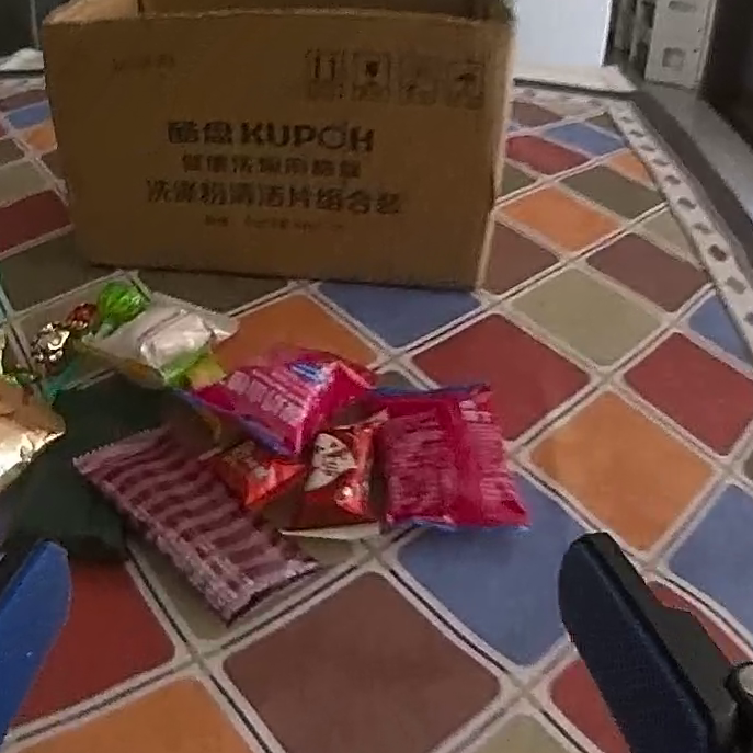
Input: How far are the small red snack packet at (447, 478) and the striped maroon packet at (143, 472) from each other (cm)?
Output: 11.5 cm.
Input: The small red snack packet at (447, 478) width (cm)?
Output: 4.7 cm.
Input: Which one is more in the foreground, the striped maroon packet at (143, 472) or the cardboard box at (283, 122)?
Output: The striped maroon packet.
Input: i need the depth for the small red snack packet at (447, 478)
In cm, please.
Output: 24.4 cm.
